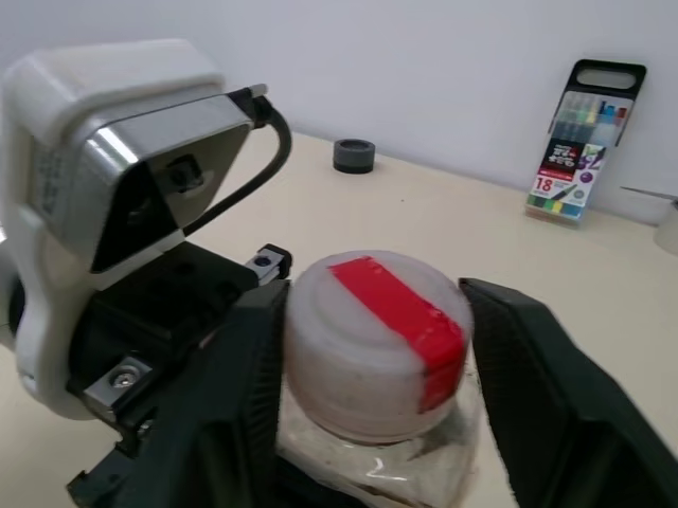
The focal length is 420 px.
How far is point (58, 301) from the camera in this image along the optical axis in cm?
11.7

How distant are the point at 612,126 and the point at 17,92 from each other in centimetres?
60.7

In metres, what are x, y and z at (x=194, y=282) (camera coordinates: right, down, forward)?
(-0.045, 0.009, 0.136)

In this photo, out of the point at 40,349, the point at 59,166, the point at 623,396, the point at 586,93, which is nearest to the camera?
the point at 623,396

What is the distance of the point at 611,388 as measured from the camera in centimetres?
6.3

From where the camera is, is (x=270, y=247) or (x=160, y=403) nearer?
(x=160, y=403)

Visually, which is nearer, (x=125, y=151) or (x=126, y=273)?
(x=125, y=151)

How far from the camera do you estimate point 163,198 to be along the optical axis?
10.3cm

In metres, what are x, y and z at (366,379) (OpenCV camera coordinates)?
(0.006, 0.023, 0.077)

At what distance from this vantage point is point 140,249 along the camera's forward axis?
11.6 centimetres

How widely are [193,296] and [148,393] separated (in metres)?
0.03

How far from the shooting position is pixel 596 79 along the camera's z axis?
52.9cm

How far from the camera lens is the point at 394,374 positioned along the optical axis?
2.97 inches

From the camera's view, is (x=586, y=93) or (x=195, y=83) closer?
(x=195, y=83)

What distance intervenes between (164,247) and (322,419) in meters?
0.09

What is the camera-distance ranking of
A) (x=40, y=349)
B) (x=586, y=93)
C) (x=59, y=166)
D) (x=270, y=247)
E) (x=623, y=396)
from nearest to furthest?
(x=623, y=396), (x=59, y=166), (x=40, y=349), (x=270, y=247), (x=586, y=93)

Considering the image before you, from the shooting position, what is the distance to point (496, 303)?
0.08 m

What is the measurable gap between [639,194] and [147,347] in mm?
659

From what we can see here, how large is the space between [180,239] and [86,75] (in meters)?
0.07

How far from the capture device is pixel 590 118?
52.2 cm

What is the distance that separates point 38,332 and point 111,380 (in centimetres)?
2.7

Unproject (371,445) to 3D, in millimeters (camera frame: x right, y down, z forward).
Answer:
(8, 43, 94)

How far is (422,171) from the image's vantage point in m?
0.67
